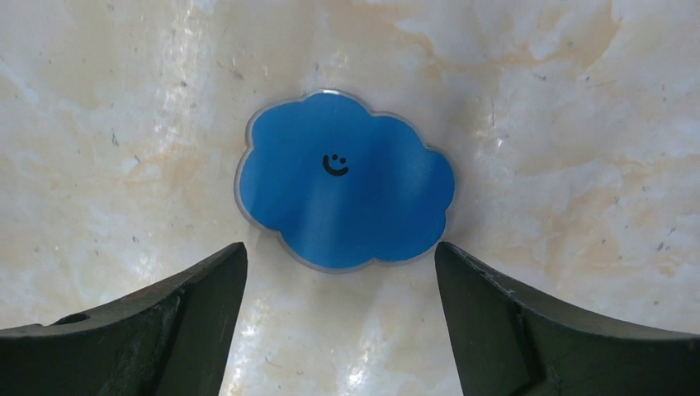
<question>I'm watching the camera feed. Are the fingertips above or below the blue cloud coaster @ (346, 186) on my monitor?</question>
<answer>Below.</answer>
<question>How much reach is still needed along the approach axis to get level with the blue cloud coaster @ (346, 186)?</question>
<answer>About 2 centimetres.</answer>
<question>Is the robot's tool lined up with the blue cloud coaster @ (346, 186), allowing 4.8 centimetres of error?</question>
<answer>yes</answer>
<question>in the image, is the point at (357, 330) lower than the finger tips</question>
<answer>Yes.</answer>
